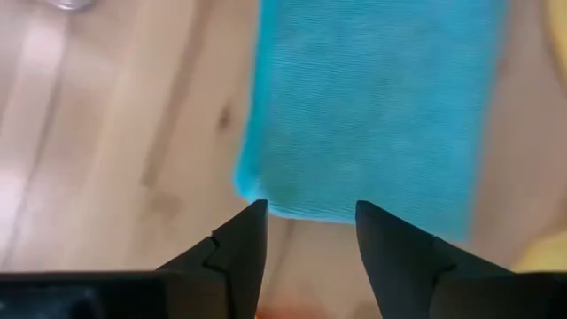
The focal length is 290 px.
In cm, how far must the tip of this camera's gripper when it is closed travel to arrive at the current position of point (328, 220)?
8.1

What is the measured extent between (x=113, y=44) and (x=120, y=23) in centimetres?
1.7

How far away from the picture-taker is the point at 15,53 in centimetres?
22.9

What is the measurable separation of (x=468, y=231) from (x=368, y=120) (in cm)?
9.6

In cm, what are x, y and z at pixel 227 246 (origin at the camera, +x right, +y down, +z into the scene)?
(-1.4, 2.0, 6.8)

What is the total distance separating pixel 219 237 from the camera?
0.241ft

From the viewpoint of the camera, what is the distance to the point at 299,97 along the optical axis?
0.185m

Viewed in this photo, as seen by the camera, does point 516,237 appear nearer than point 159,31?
Yes

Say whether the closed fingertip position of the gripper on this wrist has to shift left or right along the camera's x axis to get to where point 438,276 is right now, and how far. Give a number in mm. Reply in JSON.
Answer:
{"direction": "right", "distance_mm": 21}

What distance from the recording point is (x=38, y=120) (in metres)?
0.228

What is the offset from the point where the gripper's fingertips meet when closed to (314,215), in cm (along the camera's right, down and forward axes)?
(0.8, 1.6, 7.7)

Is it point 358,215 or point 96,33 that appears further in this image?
point 96,33

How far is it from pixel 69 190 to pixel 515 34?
1.097 feet

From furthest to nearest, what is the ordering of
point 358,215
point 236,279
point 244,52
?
point 244,52, point 358,215, point 236,279

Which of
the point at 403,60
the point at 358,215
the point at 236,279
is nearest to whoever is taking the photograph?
the point at 236,279

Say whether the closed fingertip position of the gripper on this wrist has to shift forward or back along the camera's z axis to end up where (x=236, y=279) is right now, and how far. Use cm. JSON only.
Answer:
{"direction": "back", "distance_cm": 4.5}

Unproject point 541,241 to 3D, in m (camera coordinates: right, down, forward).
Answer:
(0.159, 0.049, 0.176)

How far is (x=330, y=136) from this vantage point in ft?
0.600

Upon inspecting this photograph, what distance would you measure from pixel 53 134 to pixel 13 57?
0.072 metres

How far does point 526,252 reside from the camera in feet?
0.582

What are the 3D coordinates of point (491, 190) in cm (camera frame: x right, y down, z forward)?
(13.1, 1.8, 18.1)

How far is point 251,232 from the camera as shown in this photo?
7.7cm

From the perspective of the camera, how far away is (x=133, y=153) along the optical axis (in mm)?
216

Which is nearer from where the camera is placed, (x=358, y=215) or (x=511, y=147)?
(x=358, y=215)

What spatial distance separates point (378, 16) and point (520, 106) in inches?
4.16

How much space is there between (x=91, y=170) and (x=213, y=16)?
0.492 ft

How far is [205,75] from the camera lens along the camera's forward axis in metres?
0.207
